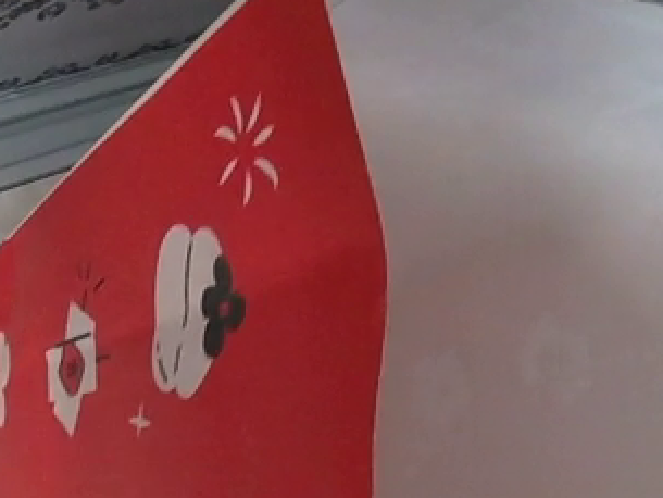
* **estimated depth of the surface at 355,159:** 5.7 inches
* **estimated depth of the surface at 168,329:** 7.7 inches
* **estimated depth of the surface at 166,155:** 8.1 inches
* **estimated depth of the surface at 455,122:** 9.7 inches
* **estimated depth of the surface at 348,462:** 5.4 inches
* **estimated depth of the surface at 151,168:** 8.3 inches
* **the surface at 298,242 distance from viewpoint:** 6.2 inches
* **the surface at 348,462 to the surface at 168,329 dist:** 2.9 inches
